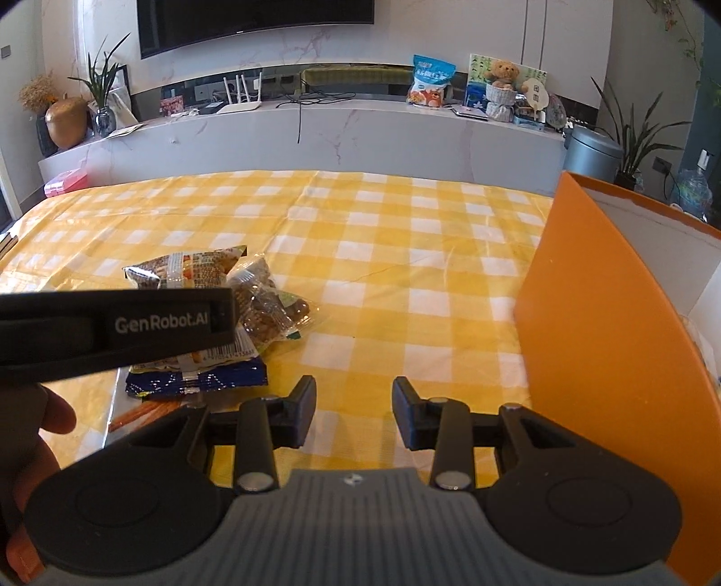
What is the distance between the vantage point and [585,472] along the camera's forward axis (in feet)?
0.166

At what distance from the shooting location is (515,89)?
1.162m

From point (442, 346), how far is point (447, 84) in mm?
1497

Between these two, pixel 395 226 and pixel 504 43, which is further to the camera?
pixel 504 43

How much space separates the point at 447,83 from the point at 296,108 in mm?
677

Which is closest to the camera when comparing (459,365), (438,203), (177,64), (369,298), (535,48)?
(459,365)

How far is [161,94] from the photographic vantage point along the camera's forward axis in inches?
55.20

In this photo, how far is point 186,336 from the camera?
0.085 meters

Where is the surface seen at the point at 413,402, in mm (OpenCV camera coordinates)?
(18, 30, 102)

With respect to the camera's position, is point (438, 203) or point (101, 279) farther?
point (438, 203)

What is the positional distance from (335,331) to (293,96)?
1.542 meters

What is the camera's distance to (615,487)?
0.043 meters

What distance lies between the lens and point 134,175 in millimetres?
1448

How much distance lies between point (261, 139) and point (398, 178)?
1.160 metres

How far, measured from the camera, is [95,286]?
0.258 m

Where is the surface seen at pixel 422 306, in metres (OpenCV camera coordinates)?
(0.048, 0.001, 0.241)

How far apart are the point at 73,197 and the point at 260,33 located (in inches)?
50.97

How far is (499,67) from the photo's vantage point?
1126 millimetres

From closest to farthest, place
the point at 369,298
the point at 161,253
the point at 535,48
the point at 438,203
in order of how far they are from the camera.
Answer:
the point at 369,298
the point at 161,253
the point at 438,203
the point at 535,48

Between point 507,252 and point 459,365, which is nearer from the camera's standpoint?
point 459,365

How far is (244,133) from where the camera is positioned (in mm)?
1298

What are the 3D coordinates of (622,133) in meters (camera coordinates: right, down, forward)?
(1.318, -0.850, 1.112)

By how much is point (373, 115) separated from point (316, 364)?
4.256 feet
